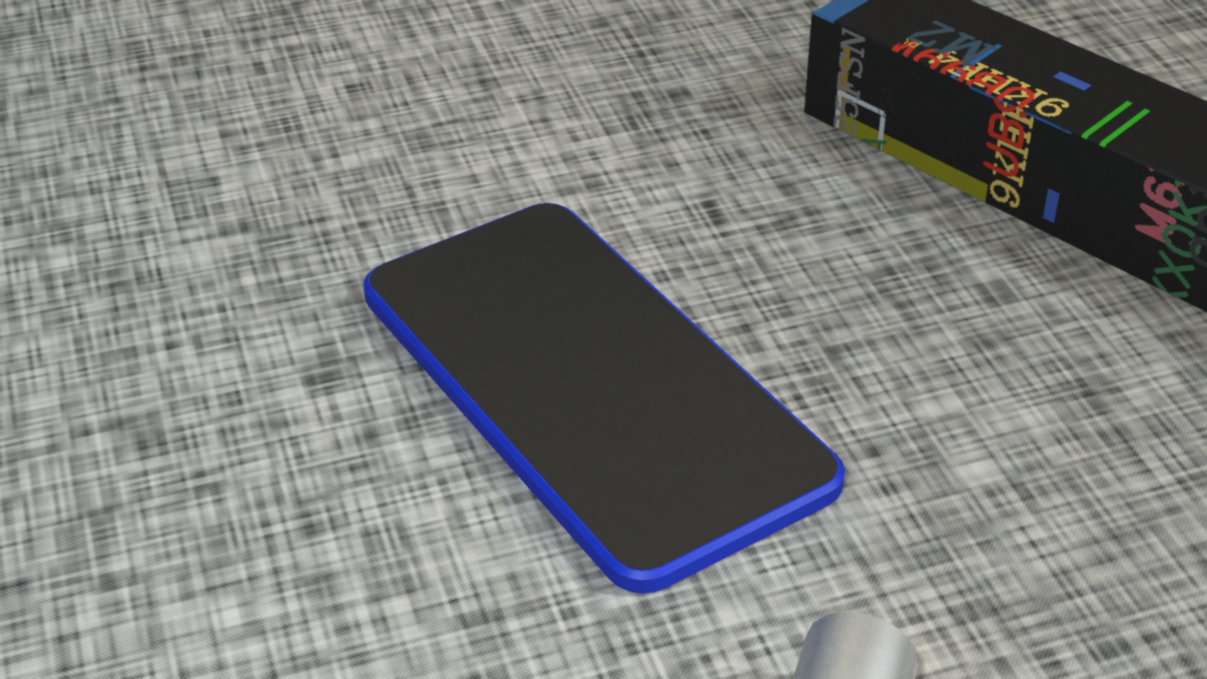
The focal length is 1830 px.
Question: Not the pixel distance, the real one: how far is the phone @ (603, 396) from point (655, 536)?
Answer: 0.055 m

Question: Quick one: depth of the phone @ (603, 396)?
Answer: 0.508 m

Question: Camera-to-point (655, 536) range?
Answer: 0.468 m

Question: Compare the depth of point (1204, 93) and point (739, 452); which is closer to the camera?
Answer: point (739, 452)

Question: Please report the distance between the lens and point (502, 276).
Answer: 0.549 m

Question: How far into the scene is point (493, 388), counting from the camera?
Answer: 0.511 m

